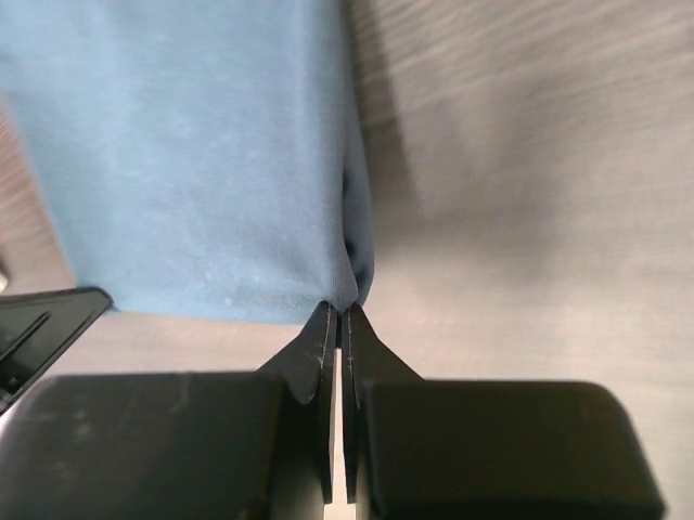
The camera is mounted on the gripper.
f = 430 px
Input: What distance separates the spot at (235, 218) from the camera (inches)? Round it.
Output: 8 in
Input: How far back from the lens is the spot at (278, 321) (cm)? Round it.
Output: 22 cm
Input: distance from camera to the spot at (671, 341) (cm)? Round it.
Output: 14 cm
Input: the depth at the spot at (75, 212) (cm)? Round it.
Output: 28 cm
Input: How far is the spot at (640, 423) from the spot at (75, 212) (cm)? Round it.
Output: 33 cm
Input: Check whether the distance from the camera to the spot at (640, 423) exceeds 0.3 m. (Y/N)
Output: N
